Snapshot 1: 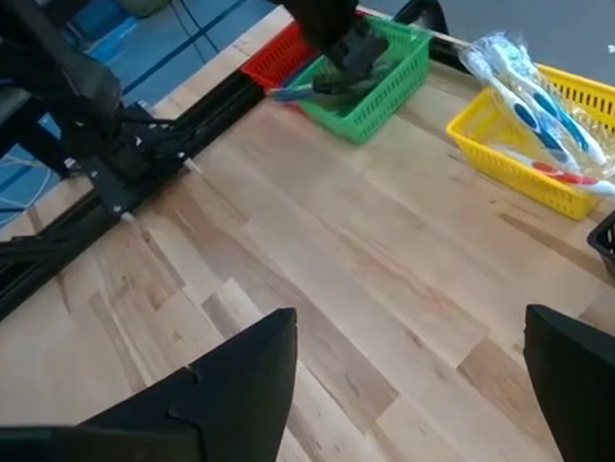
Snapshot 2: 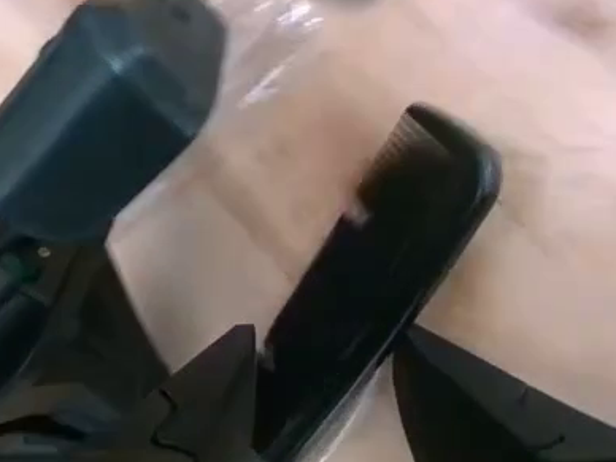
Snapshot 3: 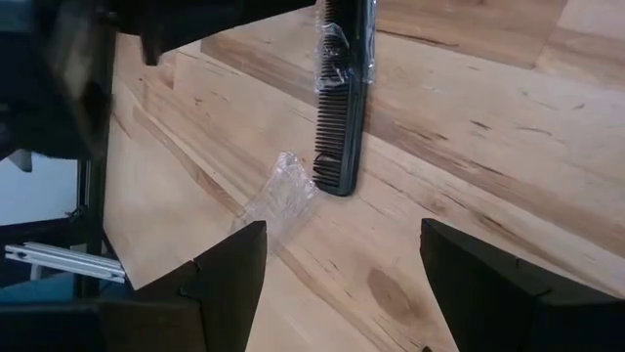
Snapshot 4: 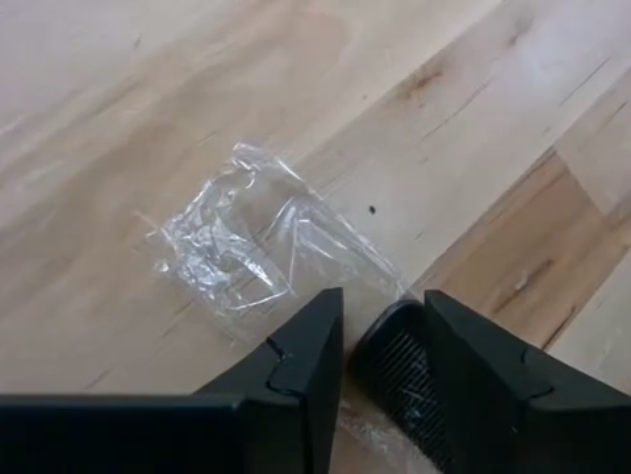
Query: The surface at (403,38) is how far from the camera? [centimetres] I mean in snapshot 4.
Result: 9.6 centimetres
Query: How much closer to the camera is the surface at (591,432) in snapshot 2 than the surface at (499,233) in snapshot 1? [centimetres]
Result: 35.0 centimetres
